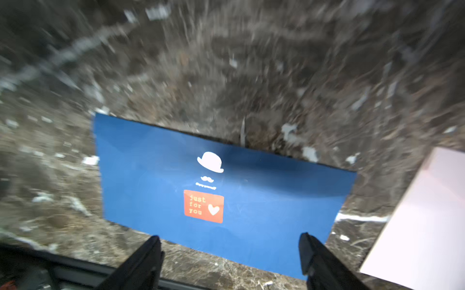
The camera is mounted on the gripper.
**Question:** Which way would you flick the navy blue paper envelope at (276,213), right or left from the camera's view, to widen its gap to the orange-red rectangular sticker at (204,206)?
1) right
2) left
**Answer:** 1)

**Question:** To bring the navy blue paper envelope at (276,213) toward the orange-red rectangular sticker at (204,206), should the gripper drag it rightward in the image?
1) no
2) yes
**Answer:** 1)

